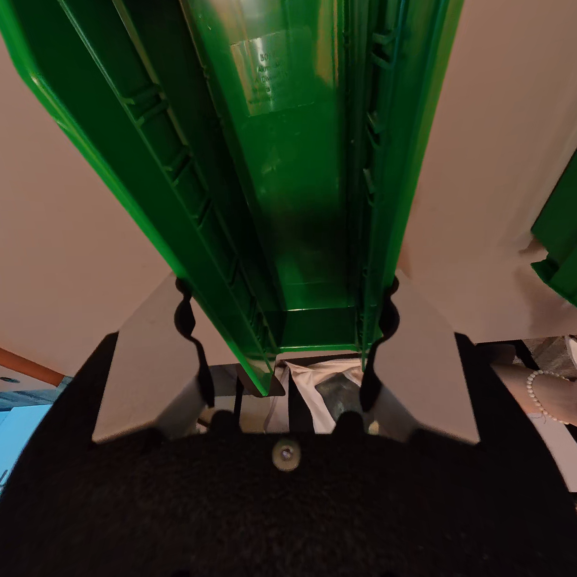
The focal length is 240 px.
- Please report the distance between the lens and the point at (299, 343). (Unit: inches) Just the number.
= 9.9
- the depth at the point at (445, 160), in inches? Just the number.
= 7.6
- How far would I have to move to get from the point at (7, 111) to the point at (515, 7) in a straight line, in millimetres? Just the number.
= 334
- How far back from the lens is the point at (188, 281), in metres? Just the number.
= 0.116
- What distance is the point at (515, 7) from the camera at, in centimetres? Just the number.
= 13.2
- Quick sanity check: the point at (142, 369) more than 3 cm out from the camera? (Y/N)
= Y
